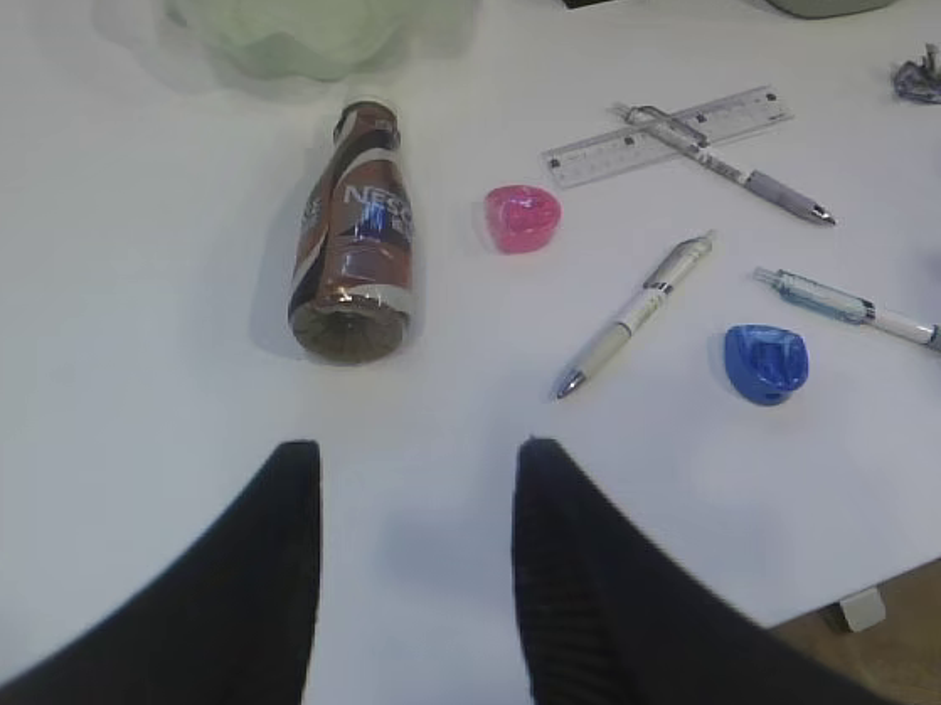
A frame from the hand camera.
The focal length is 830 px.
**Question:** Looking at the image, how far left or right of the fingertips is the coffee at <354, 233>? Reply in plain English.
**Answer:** 1.1 inches left, roughly.

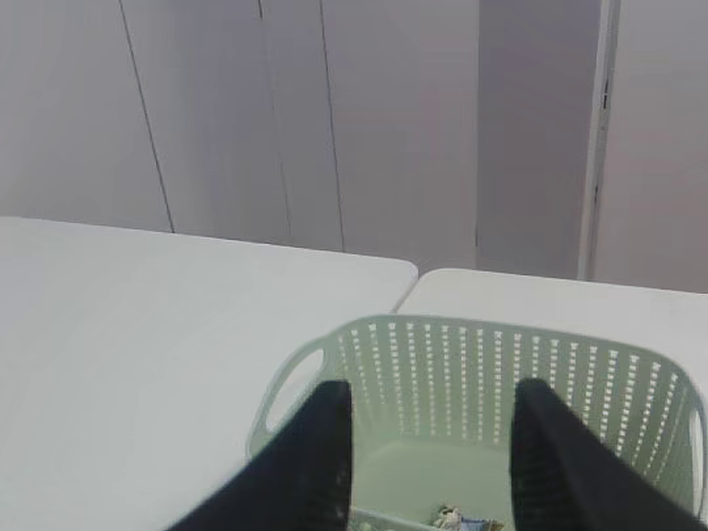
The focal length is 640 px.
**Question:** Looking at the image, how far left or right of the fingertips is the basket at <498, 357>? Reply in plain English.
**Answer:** 1.8 inches right, roughly.

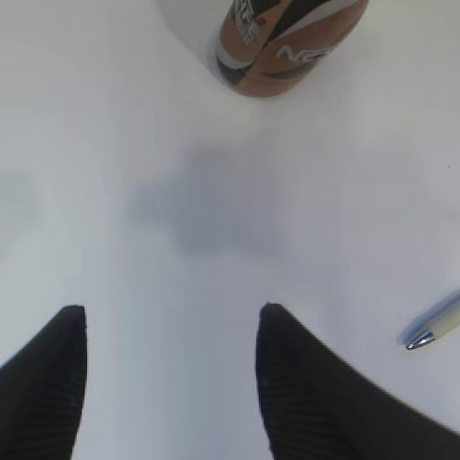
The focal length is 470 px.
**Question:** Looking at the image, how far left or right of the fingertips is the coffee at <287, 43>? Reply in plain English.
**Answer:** 2.2 inches right, roughly.

